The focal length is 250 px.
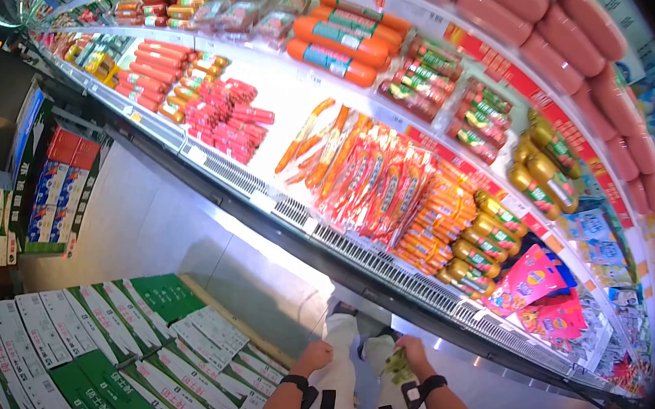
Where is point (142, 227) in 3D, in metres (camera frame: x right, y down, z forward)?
(-1.198, 0.140, 1.286)

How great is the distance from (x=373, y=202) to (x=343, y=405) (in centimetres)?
57.2

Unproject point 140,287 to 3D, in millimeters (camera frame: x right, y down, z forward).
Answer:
(-778, 342, 780)

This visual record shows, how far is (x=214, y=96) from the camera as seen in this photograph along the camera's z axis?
74.1cm

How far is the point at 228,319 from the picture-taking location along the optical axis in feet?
3.473

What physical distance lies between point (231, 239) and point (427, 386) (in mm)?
1061

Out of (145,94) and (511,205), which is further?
(145,94)

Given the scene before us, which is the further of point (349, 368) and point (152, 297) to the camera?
point (152, 297)

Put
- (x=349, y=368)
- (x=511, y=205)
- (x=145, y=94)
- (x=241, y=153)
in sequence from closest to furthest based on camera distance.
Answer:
(x=511, y=205) < (x=349, y=368) < (x=241, y=153) < (x=145, y=94)

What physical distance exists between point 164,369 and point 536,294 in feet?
4.351

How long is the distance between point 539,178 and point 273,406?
29.25 inches

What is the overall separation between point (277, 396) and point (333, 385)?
0.644 ft

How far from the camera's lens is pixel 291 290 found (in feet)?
3.770

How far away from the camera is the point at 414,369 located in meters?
0.464

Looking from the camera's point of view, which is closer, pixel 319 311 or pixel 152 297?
pixel 152 297

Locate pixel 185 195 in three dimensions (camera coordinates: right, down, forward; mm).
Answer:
(-767, -54, 1199)

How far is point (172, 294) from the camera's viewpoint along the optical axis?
0.909 metres

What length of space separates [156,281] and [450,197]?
1213 millimetres

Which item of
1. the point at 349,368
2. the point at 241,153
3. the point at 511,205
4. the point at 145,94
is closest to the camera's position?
the point at 511,205

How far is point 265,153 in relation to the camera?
2.712 ft

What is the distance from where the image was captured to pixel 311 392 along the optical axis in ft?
1.405

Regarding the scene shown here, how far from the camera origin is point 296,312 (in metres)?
1.139

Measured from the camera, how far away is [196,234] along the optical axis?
119.6cm
